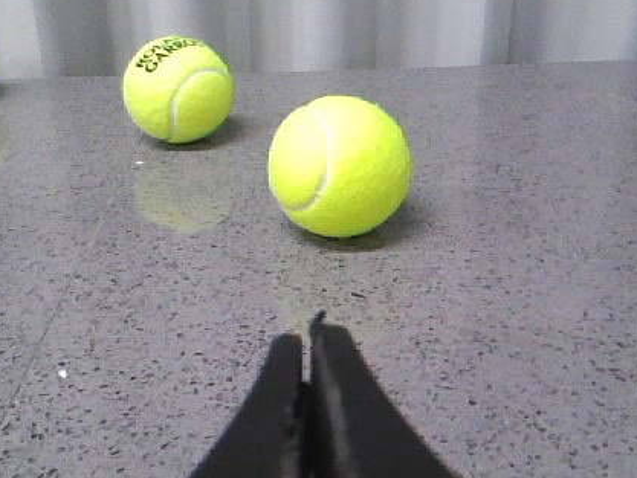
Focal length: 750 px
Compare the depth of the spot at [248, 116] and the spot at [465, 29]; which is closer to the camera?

The spot at [248, 116].

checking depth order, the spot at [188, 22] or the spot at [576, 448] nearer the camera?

The spot at [576, 448].

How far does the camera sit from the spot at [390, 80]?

Maybe 23.8 in.

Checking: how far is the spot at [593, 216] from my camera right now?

About 14.9 in.

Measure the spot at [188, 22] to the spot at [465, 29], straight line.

Roughly 9.3 in.

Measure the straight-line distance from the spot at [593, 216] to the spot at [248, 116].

I get 9.6 in.

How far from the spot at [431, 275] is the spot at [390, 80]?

About 12.3 in.

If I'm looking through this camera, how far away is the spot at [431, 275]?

The spot at [431, 275] sits about 12.9 in away.

